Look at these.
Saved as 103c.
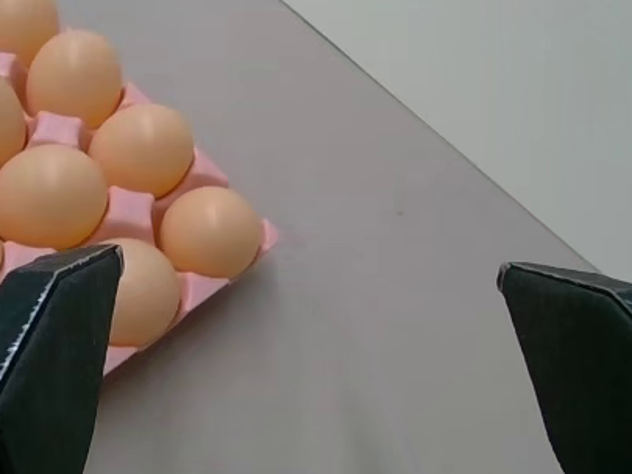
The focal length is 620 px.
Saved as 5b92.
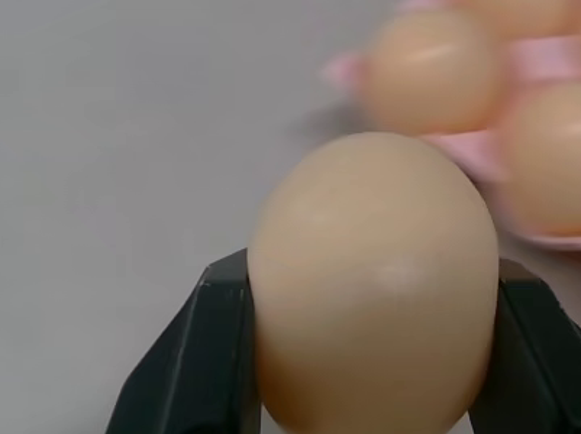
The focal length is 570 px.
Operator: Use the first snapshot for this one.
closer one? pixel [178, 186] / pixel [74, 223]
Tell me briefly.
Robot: Pixel [74, 223].
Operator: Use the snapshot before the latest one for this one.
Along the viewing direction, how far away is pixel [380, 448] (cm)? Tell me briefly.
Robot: About 22.4 centimeters.
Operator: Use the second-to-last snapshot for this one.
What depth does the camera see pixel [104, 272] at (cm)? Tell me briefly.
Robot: Its depth is about 9.1 centimeters.
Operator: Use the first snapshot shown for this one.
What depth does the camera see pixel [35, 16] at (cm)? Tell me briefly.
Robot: Maybe 25.9 centimeters.
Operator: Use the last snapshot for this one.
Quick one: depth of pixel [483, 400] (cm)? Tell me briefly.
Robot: About 7.9 centimeters from the camera.
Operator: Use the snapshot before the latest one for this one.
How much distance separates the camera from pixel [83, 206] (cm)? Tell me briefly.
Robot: It's 20.7 centimeters away.
